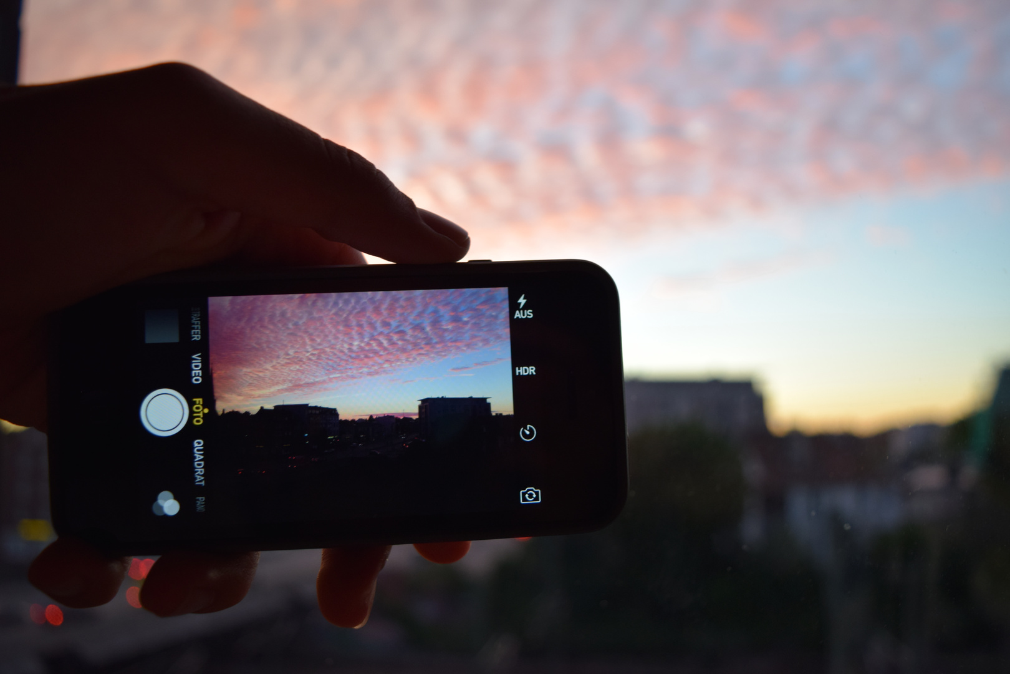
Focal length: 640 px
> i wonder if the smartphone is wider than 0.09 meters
no
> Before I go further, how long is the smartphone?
0.137 meters
